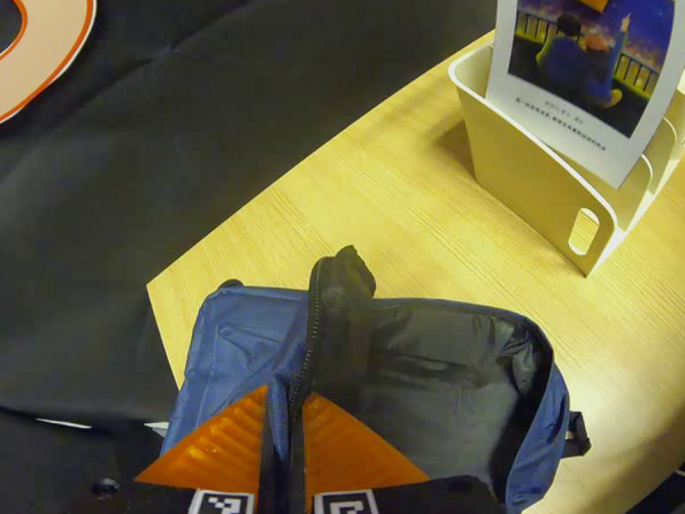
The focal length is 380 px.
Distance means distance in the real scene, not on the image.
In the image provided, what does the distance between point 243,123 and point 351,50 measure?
21.4 cm

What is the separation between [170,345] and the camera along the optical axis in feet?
1.80

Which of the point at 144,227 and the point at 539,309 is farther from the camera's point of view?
the point at 144,227

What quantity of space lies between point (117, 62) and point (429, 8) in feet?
1.65

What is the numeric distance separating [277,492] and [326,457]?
0.02m

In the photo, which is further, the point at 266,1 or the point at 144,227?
the point at 144,227

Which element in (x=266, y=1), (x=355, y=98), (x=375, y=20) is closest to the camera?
(x=266, y=1)

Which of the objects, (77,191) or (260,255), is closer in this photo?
(77,191)

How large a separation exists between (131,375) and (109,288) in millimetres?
199

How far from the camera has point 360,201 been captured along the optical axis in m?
0.56

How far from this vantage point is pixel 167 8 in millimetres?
279

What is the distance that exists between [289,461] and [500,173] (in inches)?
17.15

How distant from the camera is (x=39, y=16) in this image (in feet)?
0.62

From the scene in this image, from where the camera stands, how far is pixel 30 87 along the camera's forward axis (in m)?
0.25

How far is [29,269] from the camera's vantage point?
0.40 meters

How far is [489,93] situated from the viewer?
0.40 metres

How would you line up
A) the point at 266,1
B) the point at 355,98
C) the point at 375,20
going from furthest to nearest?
1. the point at 355,98
2. the point at 375,20
3. the point at 266,1

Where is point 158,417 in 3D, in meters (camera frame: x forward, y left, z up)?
(0.625, 0.361, -0.389)

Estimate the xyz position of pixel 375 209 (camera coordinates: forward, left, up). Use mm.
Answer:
(545, -50, 79)

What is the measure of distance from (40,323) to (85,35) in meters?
0.49

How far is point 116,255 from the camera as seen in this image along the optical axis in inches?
20.25

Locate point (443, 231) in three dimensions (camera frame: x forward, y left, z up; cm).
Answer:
(49.2, -13.9, 3.7)

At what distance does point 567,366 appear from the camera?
13.86 inches
